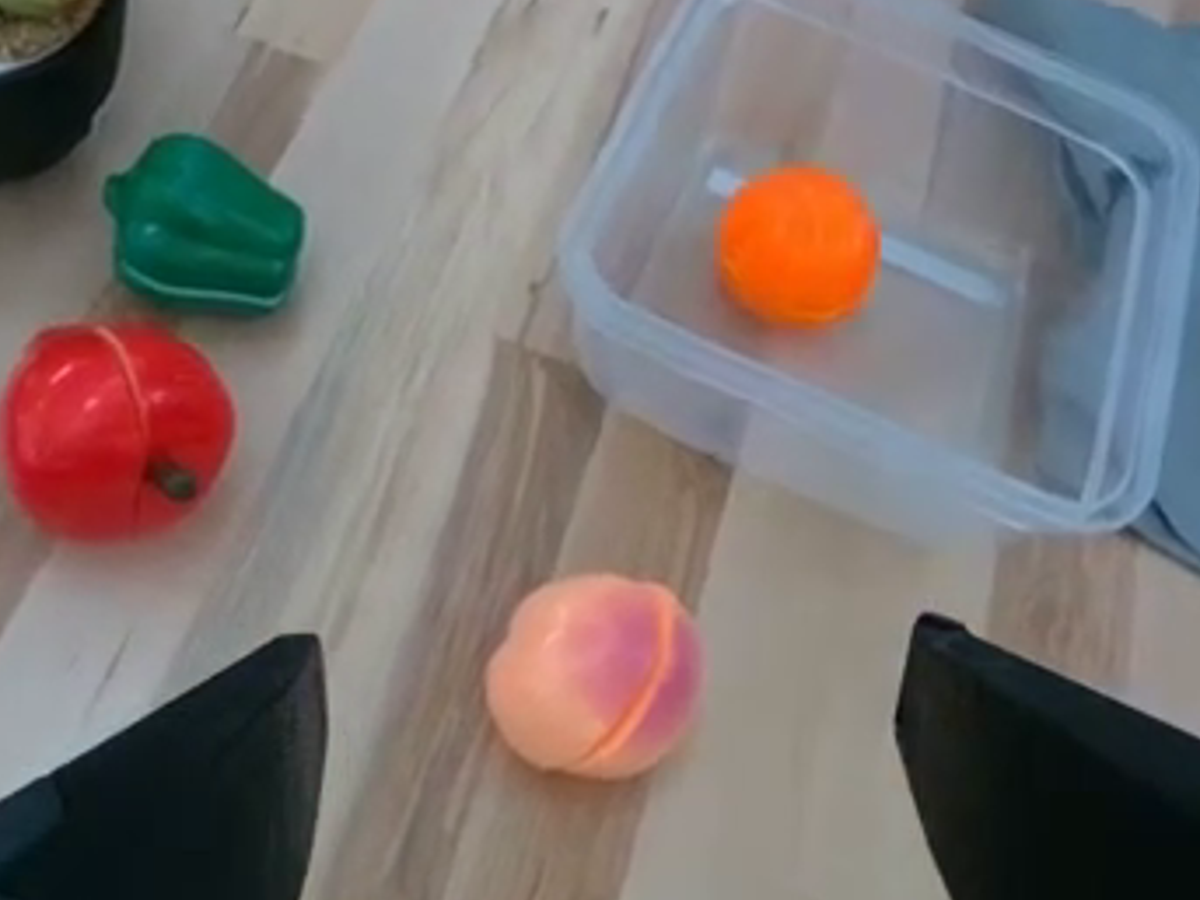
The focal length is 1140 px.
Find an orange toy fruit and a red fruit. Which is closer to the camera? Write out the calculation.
Orange toy fruit: at (795, 239), depth: about 35.3 cm
Red fruit: at (113, 404), depth: about 27.7 cm
Compare the depths: 27.7 < 35.3
Closer: red fruit
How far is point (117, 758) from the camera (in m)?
0.078
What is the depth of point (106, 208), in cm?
32.7
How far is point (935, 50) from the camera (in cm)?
36.9
